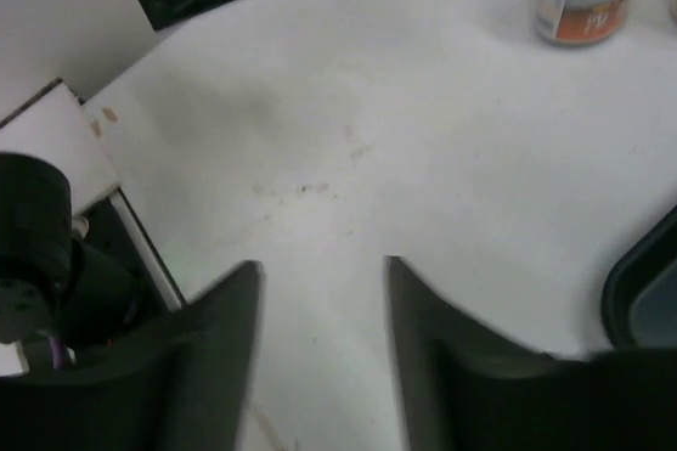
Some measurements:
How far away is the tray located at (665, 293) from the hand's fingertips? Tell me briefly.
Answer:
20.1 centimeters in a straight line.
